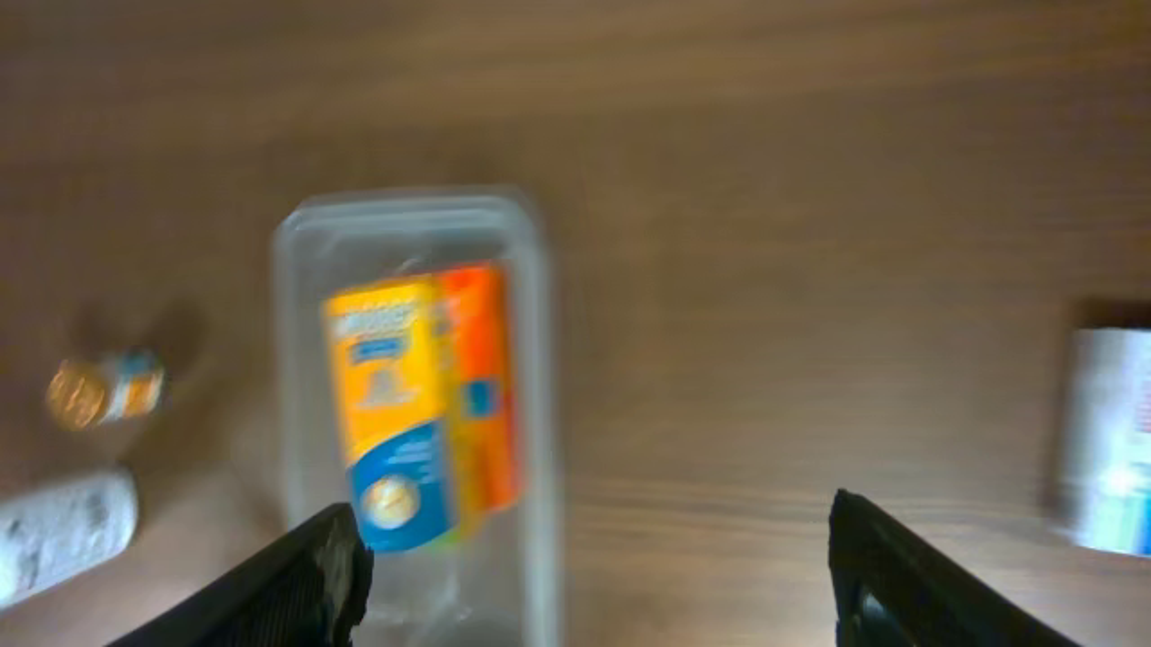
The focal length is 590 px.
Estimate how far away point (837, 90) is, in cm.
34.6
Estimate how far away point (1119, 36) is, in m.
0.322
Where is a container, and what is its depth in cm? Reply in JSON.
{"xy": [464, 592], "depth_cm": 39.4}
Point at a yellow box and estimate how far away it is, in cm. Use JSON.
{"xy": [409, 455], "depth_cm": 30.7}
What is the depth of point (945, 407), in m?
0.342
